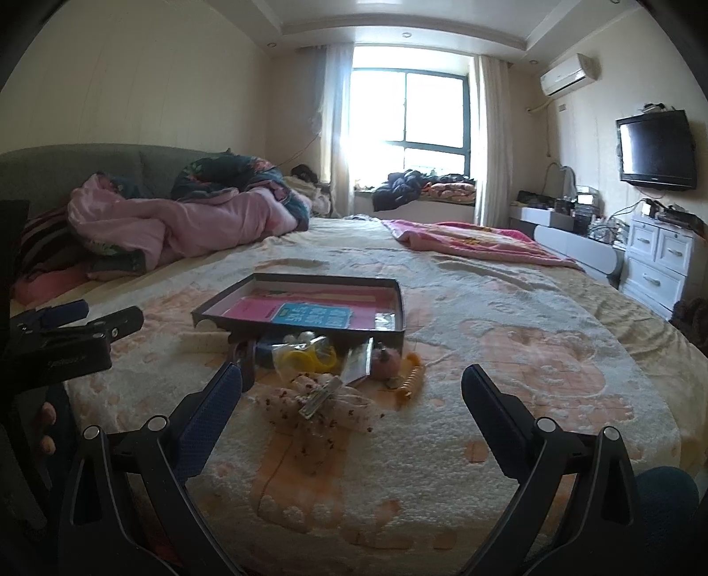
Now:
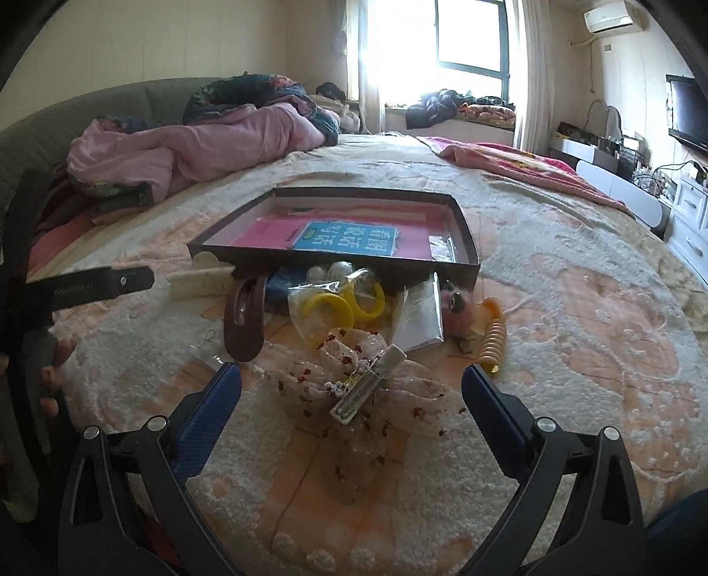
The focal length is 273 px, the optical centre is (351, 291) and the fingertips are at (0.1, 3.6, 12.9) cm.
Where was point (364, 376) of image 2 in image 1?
[318, 392]
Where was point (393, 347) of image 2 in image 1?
[336, 377]
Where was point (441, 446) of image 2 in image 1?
[372, 441]
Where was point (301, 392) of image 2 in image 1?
[280, 405]
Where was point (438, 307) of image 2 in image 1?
[369, 358]
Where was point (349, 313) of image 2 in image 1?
[312, 364]
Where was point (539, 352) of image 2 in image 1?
[450, 386]
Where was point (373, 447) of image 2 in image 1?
[325, 433]
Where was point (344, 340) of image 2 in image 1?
[307, 376]
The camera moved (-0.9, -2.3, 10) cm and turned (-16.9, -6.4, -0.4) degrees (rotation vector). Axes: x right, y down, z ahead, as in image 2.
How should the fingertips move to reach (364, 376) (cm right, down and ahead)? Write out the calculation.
Match in image 1: (318, 392)
Lens distortion: too large to triangulate
Depth by eye: about 12.9 cm
Right of the camera: about 0.6 cm
Down from the camera: about 4.2 cm
From the fingertips = (right, down, depth) - fingertips = (0.6, 4.2, 12.9) - (0.1, 3.6, 12.9) = (0.5, 0.6, 0.0) cm
Between the fingers? yes
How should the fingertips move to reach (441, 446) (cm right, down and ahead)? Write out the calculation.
Match in image 1: (372, 441)
Lens distortion: noticeable, but triangulation still works here
Corrected for the turn = (372, 441) rotated by (16.9, 6.4, 0.4) degrees = (399, 350)
Parallax in y = 350 - 446 = -96 px
Pixels from centre = 350 - 291 = 59 px
Depth = (focal length * move down - pixels from centre * move ahead) / parallax = (273 * (-2.3) - 59 * 10) / (-96) = (-627.9 - 590) / (-96) = -1217.9 / (-96) = 12.7 cm
Right of the camera: about 5.0 cm
Down from the camera: about 8.6 cm
From the fingertips = (right, down, depth) - fingertips = (5.0, 8.6, 12.7) - (0.1, 3.6, 12.9) = (4.9, 5.0, -0.2) cm
Between the fingers? no
